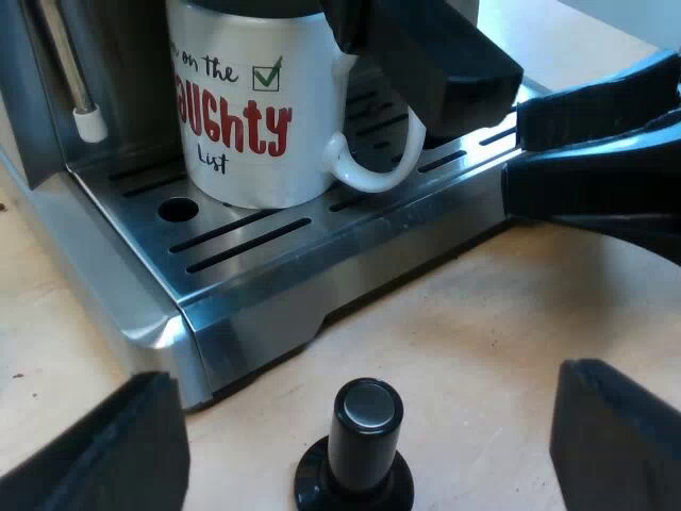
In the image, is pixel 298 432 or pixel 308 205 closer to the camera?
pixel 298 432

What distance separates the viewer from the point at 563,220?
255mm

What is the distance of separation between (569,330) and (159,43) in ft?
0.838

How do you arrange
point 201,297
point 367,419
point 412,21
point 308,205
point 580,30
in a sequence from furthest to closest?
point 580,30
point 308,205
point 201,297
point 367,419
point 412,21

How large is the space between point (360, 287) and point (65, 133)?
160mm

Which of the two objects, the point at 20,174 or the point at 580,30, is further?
the point at 580,30

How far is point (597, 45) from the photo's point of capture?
0.611 metres

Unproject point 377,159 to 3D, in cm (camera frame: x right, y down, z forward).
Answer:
(1.5, -6.2, 35.3)

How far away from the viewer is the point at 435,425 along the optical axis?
299mm

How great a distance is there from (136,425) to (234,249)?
200mm

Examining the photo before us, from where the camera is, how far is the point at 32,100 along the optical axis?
297mm

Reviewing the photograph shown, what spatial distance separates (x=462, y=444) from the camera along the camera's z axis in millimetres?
293

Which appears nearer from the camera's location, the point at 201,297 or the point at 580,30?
the point at 201,297

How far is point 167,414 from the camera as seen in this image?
4.32 inches

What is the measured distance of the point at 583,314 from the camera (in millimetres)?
358

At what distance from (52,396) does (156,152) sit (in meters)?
0.131

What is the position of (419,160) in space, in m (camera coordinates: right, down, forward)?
(0.039, -0.062, 0.356)

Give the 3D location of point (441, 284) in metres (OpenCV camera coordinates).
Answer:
(0.052, 0.007, 0.365)

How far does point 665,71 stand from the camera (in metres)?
0.287

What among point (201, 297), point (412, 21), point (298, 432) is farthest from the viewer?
point (298, 432)

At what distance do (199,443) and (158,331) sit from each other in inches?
2.25

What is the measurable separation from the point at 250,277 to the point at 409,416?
0.098 meters

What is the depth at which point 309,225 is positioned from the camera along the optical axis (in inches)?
12.10
